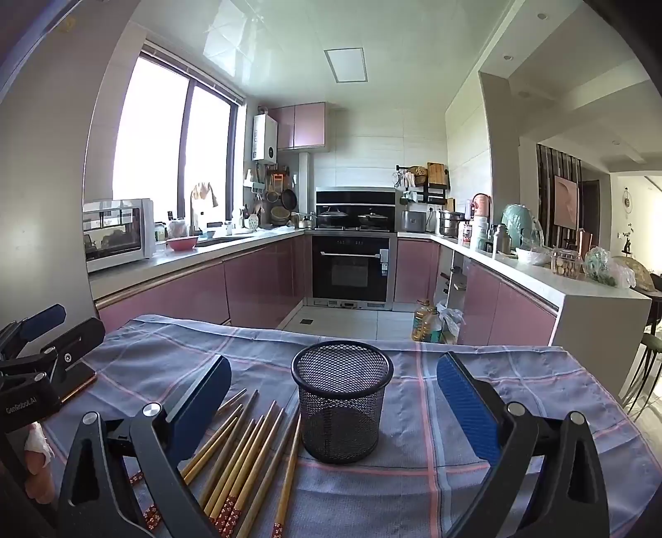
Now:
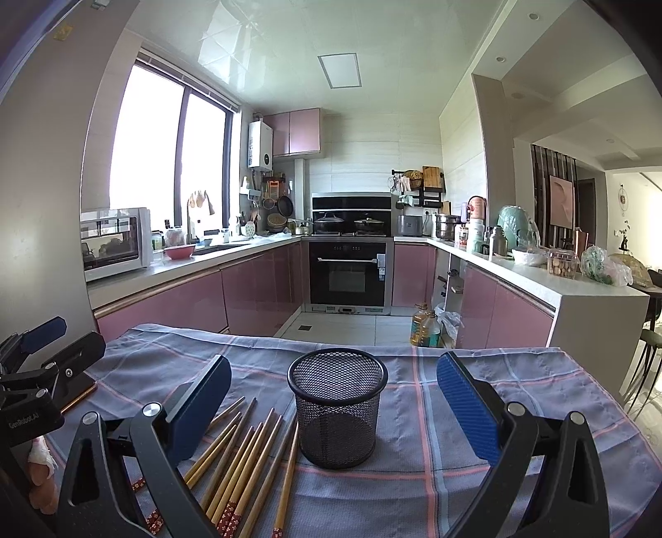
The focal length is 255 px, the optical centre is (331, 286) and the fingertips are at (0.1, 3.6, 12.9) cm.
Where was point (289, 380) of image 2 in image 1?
[292, 372]
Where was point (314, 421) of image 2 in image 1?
[317, 414]
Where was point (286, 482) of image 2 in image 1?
[287, 476]
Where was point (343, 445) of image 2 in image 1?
[346, 439]
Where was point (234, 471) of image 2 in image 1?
[234, 465]
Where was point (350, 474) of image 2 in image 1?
[353, 469]
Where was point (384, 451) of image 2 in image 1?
[387, 446]
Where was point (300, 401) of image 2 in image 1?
[303, 393]
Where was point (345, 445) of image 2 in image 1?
[348, 440]
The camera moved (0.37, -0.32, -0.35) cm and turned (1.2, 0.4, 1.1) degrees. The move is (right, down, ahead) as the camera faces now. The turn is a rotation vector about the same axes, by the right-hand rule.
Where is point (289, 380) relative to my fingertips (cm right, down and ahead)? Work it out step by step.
Match in image 1: (292, 372)
Lens distortion: small
Without the rotation = (292, 372) rotated by (-1.2, -0.4, -1.1) degrees = (292, 379)
Parallax in x = 292 - 289 = 3 px, too small to triangulate
Estimated depth: about 20.6 cm
Right of the camera: about -3.6 cm
Down from the camera: about 8.0 cm
From the fingertips = (right, down, depth) - fingertips = (-3.6, 8.0, 20.6) - (0.1, 3.6, 12.9) = (-3.7, 4.4, 7.7) cm
Between the fingers? no
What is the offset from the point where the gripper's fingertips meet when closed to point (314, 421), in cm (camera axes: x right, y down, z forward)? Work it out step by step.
Match in image 1: (317, 414)
Lens distortion: too large to triangulate
Estimated depth: about 19.2 cm
Right of the camera: about -1.4 cm
Down from the camera: about 11.3 cm
From the fingertips = (right, down, depth) - fingertips = (-1.4, 11.3, 19.2) - (0.1, 3.6, 12.9) = (-1.5, 7.7, 6.3) cm
Between the fingers? no
